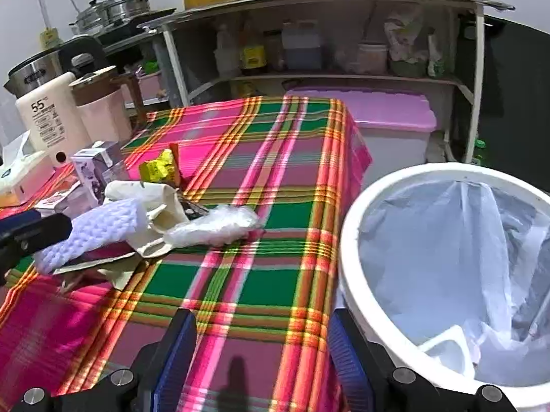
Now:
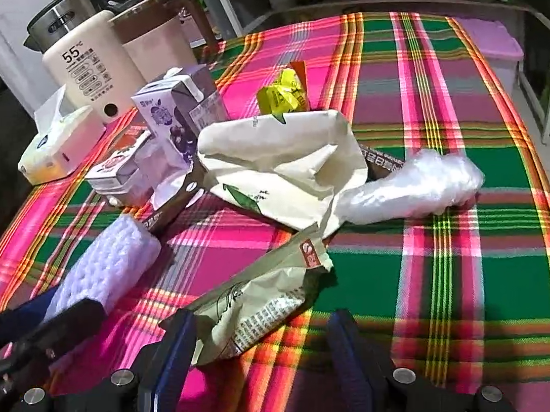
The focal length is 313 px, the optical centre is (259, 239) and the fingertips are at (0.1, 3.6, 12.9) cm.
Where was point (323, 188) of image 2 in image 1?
[163, 226]
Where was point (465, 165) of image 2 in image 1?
[243, 213]
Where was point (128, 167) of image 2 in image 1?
[63, 204]
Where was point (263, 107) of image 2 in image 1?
[143, 174]
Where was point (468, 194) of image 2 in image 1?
[242, 231]
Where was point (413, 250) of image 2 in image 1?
[207, 264]
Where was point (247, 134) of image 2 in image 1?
[127, 191]
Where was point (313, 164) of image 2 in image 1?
[152, 214]
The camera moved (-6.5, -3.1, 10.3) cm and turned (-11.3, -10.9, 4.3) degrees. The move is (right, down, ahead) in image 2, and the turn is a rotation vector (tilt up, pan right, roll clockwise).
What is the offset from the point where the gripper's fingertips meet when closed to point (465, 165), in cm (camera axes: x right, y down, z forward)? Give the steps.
Same point in image 1: (243, 213)
Lens distortion: too large to triangulate
Depth: about 11.5 cm
Right of the camera: about 9.3 cm
Down from the camera: about -3.3 cm
Offset = (right, down, depth) - fingertips = (9.3, -3.3, 11.5) - (0.1, 3.6, 12.9) = (9.2, -6.9, -1.4) cm
Between the fingers? no
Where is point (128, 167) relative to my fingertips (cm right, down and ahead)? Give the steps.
Same point in image 1: (63, 204)
Lens distortion: too large to triangulate
Depth: about 21.2 cm
Right of the camera: about -9.6 cm
Down from the camera: about -5.4 cm
Offset = (right, down, depth) - fingertips = (-9.6, -5.4, 21.2) - (0.1, 3.6, 12.9) = (-9.7, -9.0, 8.3) cm
Between the fingers? no
